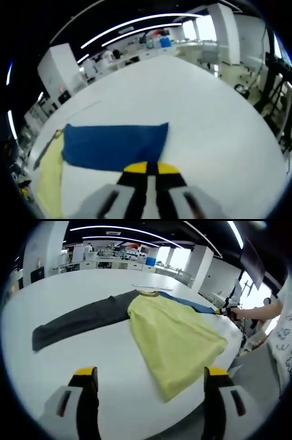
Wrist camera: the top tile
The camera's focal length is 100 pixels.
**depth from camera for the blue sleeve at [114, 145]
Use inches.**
Approximately 6.7 in.

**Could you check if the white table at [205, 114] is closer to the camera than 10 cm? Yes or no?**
No.

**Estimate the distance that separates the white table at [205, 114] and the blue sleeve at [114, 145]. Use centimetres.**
I get 18.4 cm.

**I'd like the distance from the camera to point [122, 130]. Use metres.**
0.193 m or so.

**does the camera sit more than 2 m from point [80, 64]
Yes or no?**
Yes.

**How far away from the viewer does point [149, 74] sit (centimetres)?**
41.3 cm from the camera.

